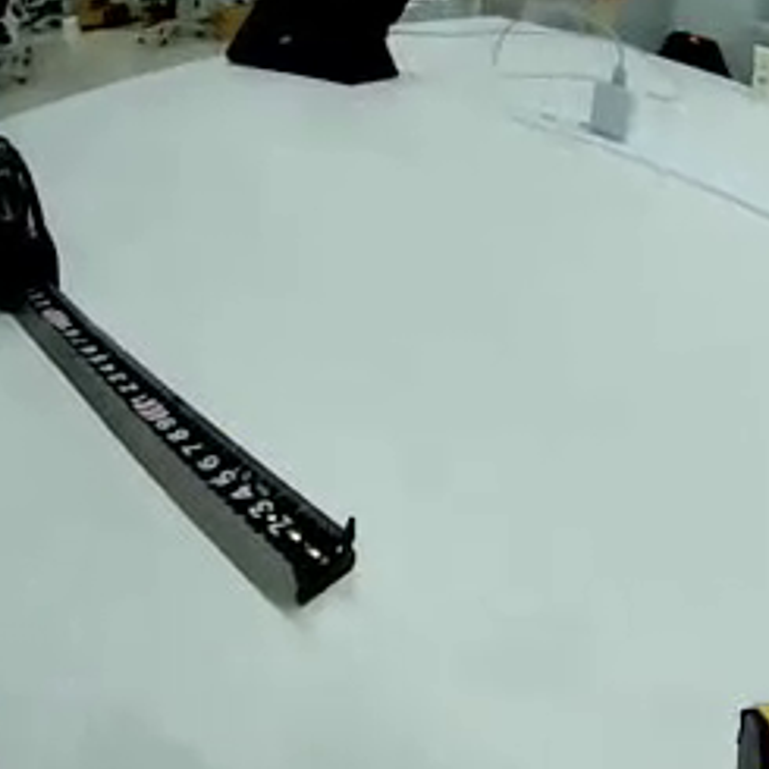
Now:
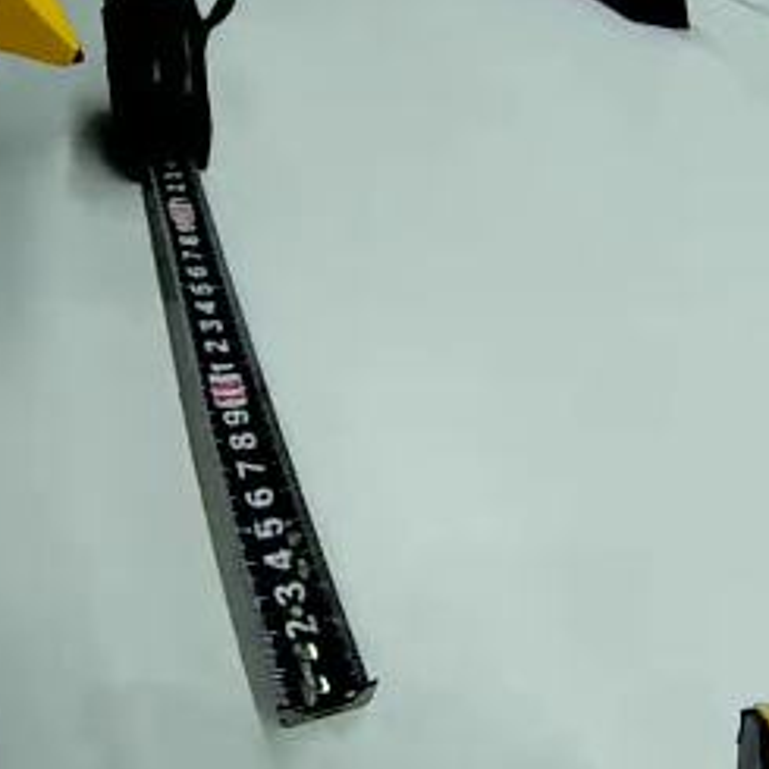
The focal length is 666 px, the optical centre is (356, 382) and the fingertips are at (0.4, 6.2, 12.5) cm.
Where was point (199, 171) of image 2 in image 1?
[57, 288]
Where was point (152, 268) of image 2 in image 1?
[46, 368]
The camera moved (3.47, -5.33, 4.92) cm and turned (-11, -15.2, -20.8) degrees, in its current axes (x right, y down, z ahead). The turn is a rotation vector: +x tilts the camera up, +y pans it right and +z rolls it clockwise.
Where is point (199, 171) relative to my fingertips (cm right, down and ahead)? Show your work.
Same point in image 1: (57, 288)
Lens distortion: too large to triangulate
Estimated depth ≈ 28.6 cm
Right of the camera ≈ -7.1 cm
Down from the camera ≈ -9.6 cm
Offset = (right, down, depth) - fingertips = (-7.1, -9.6, 28.6) - (0.4, 6.2, 12.5) = (-7.5, -15.8, 16.1) cm
Between the fingers? no
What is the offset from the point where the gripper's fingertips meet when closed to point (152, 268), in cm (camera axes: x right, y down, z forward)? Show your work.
Same point in image 1: (46, 368)
Lens distortion: too large to triangulate
Estimated depth ≈ 24.9 cm
Right of the camera ≈ -8.0 cm
Down from the camera ≈ -4.5 cm
Offset = (right, down, depth) - fingertips = (-8.0, -4.5, 24.9) - (0.4, 6.2, 12.5) = (-8.4, -10.7, 12.4) cm
Between the fingers? no
